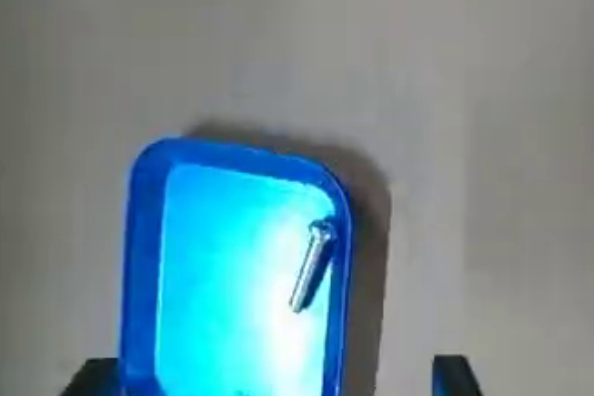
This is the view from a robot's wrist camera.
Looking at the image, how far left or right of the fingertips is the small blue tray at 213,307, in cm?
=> Left by 3.0 centimeters
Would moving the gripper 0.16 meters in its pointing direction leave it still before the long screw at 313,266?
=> No
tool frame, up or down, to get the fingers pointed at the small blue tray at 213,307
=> Down
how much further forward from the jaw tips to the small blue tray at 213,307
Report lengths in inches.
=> 3.7 inches
